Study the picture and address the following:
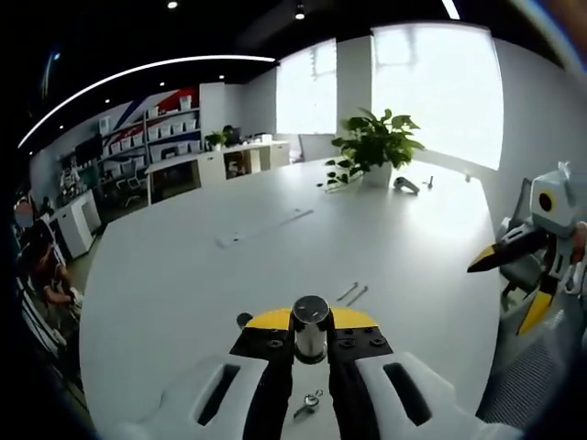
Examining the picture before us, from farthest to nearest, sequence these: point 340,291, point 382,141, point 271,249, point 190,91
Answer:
point 190,91
point 382,141
point 271,249
point 340,291

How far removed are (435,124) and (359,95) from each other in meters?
1.125

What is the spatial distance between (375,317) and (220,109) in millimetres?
5556

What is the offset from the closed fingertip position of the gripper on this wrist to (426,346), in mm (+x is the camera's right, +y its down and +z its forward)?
(167, 118, 82)

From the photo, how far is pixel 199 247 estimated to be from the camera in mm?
423

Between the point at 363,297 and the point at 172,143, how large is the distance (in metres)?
5.185

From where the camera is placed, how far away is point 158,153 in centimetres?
344.2

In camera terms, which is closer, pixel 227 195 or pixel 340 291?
pixel 340 291

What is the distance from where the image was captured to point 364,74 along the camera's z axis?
203.0cm

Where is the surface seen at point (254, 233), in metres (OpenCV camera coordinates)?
(-0.134, 0.023, 0.482)

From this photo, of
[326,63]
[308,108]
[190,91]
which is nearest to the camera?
[326,63]

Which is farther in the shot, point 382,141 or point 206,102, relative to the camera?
point 206,102

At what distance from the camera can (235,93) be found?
4206mm

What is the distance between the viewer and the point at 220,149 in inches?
108.56

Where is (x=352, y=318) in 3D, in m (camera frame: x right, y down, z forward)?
(0.024, 0.050, 0.093)

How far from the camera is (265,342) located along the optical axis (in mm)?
73

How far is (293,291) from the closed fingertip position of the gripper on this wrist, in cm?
20.9

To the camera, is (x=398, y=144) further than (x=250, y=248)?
Yes

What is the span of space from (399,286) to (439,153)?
7.486 feet

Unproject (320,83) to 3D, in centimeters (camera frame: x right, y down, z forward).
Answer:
(23.3, -245.6, 274.5)

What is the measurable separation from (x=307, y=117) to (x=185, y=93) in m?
3.377

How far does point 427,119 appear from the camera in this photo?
69.66 inches

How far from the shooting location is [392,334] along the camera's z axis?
0.751 feet

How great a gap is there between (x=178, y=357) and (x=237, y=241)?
0.307 metres

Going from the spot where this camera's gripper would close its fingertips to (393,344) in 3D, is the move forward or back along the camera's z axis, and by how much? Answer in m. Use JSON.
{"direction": "forward", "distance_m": 0.098}

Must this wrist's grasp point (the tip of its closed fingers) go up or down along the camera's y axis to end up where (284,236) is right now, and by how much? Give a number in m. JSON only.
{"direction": "up", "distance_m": 0.027}

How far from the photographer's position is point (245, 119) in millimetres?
4736
